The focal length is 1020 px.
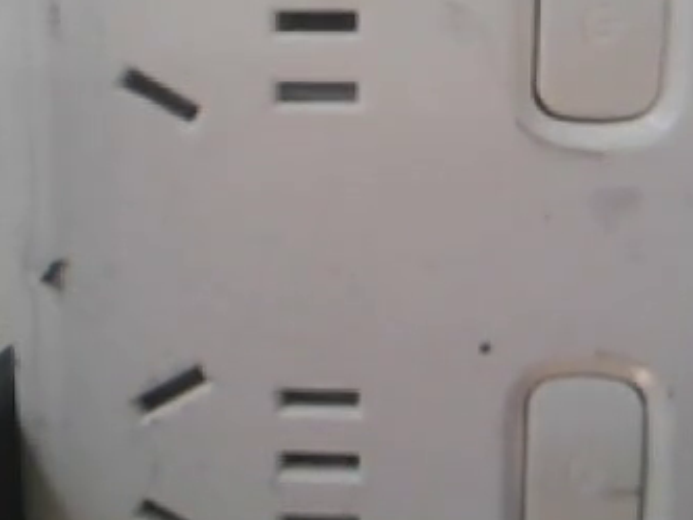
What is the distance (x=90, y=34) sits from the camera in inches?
3.19

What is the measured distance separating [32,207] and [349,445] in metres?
0.03

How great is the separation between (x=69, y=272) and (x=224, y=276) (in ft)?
0.04

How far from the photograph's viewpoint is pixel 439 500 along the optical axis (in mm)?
89

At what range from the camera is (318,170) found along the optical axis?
8.2 cm

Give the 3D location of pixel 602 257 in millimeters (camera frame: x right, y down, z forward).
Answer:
(21, 0, 83)

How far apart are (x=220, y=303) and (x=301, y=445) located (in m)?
0.01

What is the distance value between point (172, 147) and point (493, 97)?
26mm

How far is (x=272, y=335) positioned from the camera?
8.7cm

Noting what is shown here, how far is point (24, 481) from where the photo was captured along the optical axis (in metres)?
0.09

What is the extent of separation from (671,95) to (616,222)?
0.01 meters

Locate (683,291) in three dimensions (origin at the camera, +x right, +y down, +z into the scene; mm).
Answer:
(27, 2, 83)

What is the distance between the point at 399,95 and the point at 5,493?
0.05 metres

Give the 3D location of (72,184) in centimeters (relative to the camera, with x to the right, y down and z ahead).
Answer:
(-2.2, -0.6, 8.5)

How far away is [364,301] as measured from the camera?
0.279 ft

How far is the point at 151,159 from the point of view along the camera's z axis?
0.274 ft

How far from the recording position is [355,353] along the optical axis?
0.09m

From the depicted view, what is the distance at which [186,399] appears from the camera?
8.9 centimetres
